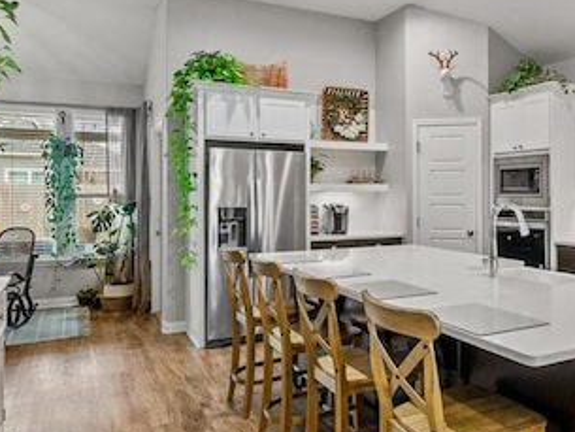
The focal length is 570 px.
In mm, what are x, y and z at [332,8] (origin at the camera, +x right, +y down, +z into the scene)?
(479, -2170, 5770)

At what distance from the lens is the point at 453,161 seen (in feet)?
18.3

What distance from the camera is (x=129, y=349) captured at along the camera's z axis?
17.7ft

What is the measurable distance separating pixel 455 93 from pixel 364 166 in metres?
1.27

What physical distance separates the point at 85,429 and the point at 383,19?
461cm

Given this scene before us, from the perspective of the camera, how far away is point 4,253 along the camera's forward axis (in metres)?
6.97

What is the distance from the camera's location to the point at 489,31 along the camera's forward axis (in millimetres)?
5759

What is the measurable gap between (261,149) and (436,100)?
1908 millimetres

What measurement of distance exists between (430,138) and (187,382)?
3.12m

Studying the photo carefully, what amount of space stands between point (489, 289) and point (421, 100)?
353 centimetres

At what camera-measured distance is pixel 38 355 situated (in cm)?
537

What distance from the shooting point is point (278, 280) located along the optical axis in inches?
115

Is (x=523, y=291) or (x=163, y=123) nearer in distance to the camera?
(x=523, y=291)

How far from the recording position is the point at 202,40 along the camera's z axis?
18.2ft

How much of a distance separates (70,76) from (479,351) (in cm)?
645

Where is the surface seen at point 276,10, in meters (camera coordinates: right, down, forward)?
(-0.10, -2.11, 5.77)

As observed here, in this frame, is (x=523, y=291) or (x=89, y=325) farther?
(x=89, y=325)

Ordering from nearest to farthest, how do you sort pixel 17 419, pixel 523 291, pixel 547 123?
pixel 523 291 → pixel 17 419 → pixel 547 123

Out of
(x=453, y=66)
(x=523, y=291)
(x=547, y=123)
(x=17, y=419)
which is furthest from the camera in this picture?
(x=453, y=66)

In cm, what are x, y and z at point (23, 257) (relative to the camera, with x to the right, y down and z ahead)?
(-282, 42, 701)

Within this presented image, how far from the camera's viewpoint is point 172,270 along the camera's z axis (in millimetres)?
5910

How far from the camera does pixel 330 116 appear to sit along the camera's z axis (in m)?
5.95
